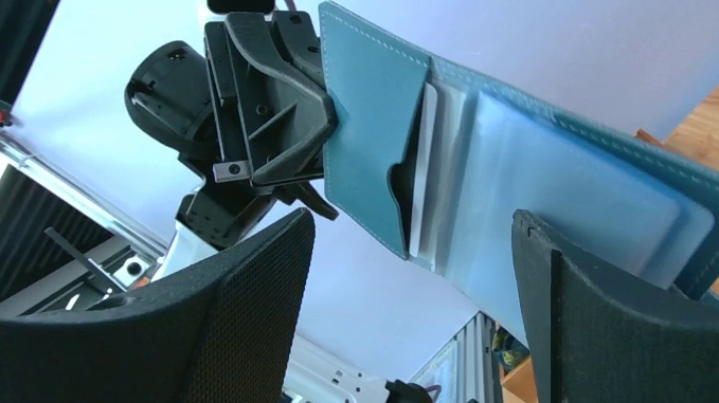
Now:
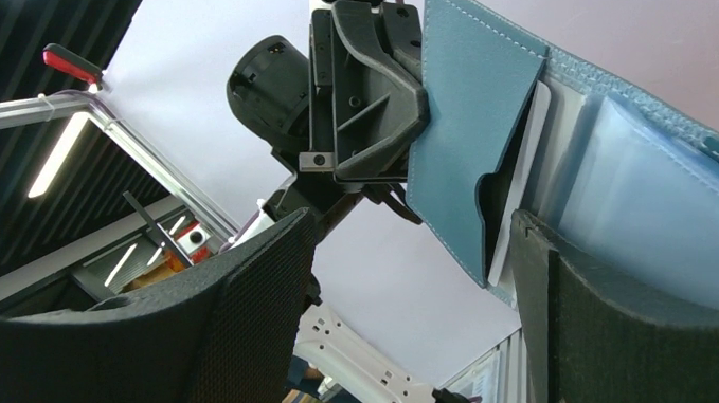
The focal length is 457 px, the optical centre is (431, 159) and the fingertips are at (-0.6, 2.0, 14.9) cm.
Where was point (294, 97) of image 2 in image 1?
[198, 104]
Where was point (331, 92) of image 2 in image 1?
[237, 102]
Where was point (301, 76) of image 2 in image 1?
[203, 83]
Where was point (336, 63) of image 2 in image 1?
[237, 75]
